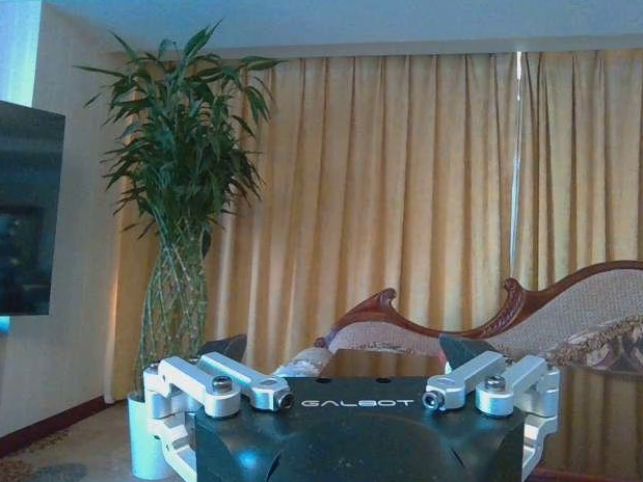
Q: For pixel (156, 28) and pixel (622, 15), whose distance to the camera is larger?
A: pixel (156, 28)
Q: how far between pixel (622, 15) and pixel (410, 199)
Use feet. Leave out the unit.
A: 4
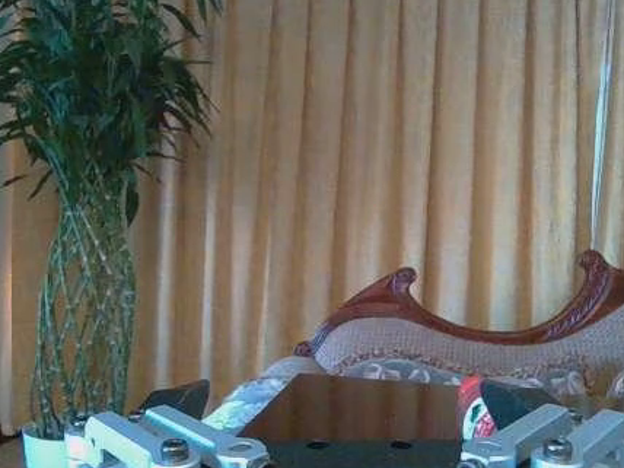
Q: For pixel (110, 21) and pixel (271, 171), whose distance to the camera is larger?
A: pixel (271, 171)
Q: how far between pixel (207, 247) and pixel (529, 47)
Use feet. Leave out the unit.
A: 5
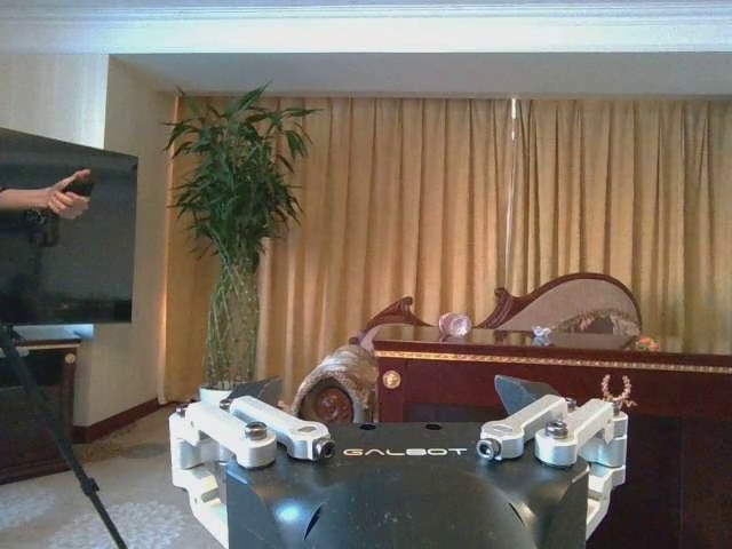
Q: For pixel (416, 333) and pixel (567, 58), whose distance to the camera is larger?
A: pixel (567, 58)
Q: how far between pixel (641, 432) and pixel (184, 113)
Use feet. Leave out the unit.
A: 11
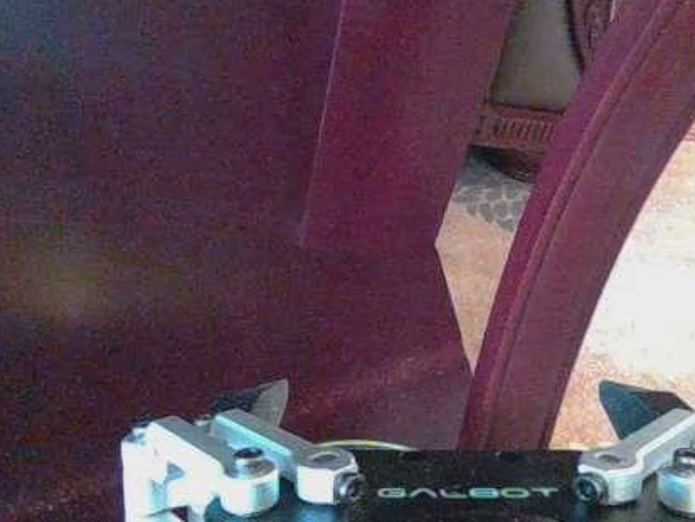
Q: For pixel (394, 268) and pixel (207, 44), whose distance to the camera is larger?
A: pixel (394, 268)
Q: how far between pixel (88, 308) and pixel (207, 44)
Use feet. Leave out the unit.
A: 1
